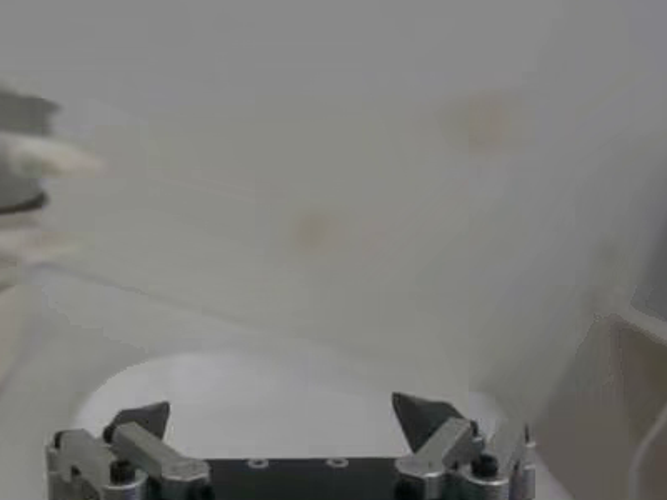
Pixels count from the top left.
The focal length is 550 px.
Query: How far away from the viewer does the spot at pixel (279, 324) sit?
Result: About 72.4 centimeters.
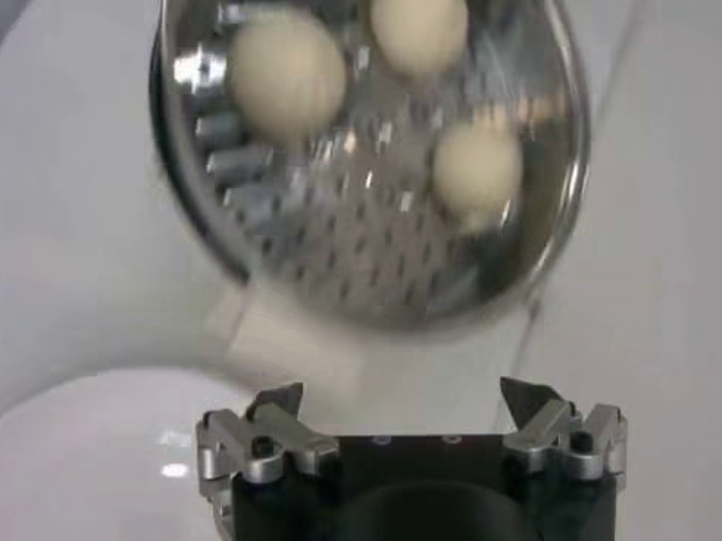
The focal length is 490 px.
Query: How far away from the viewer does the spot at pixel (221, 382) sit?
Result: About 42.3 centimeters.
